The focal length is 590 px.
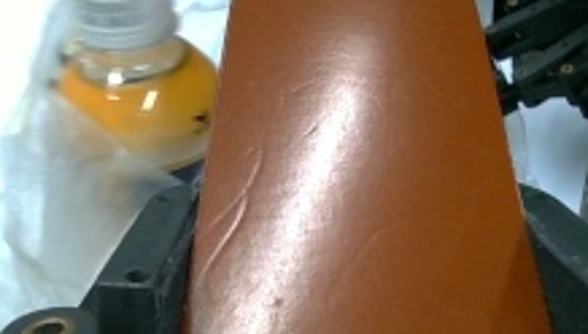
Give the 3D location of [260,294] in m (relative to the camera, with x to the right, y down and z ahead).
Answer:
(-0.005, 0.018, 0.082)

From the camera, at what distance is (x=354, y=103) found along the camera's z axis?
104 mm

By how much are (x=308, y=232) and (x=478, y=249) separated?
0.082 feet

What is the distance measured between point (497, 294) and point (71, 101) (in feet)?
0.477

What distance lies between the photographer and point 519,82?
0.285 m

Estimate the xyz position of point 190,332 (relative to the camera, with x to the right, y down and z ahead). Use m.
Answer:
(-0.014, 0.023, 0.079)

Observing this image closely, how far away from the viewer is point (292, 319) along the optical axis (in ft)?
0.261

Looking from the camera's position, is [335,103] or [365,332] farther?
[335,103]

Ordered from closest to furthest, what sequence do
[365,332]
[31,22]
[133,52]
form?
[365,332] → [133,52] → [31,22]

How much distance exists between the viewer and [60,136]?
0.602 feet

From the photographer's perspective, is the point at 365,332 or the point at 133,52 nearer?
the point at 365,332

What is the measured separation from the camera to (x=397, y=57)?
115mm

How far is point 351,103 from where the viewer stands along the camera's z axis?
0.342ft

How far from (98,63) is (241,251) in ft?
0.374

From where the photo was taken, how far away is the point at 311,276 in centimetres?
8.3

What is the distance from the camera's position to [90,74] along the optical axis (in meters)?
0.179

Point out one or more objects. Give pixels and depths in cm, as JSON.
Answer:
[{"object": "box", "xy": [362, 138], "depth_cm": 9.8}]

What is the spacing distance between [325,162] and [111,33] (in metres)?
0.101
